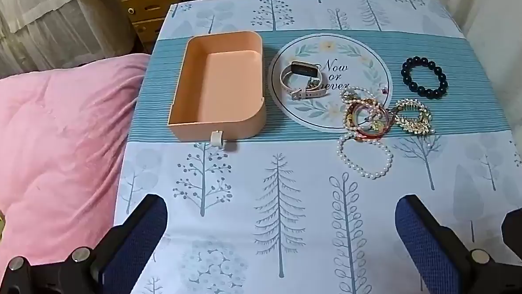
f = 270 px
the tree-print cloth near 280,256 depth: 298 mm
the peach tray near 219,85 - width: 136 mm
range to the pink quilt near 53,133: 547 mm
